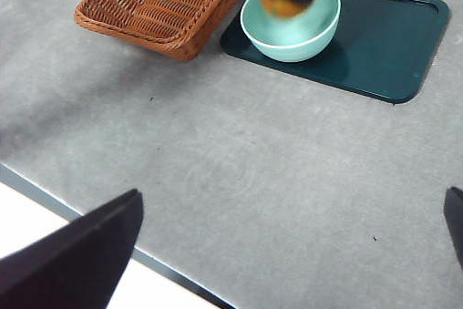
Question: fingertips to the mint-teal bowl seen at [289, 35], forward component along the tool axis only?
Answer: 40.9 cm.

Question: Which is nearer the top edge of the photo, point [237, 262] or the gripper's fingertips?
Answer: The gripper's fingertips.

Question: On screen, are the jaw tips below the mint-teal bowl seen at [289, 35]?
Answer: Yes.

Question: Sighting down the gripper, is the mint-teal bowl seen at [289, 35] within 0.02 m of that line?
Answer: No.

